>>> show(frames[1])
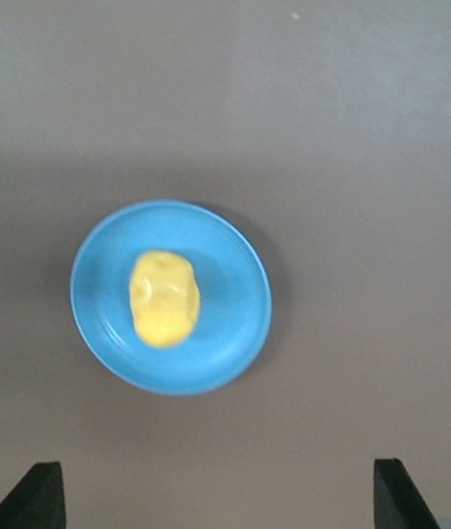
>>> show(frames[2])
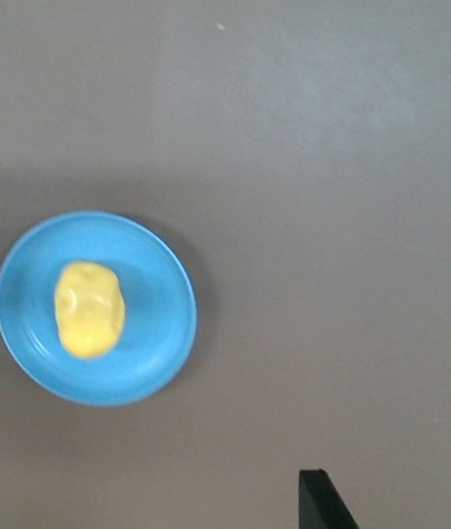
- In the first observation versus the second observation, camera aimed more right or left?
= left
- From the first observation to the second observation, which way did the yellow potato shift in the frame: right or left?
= left
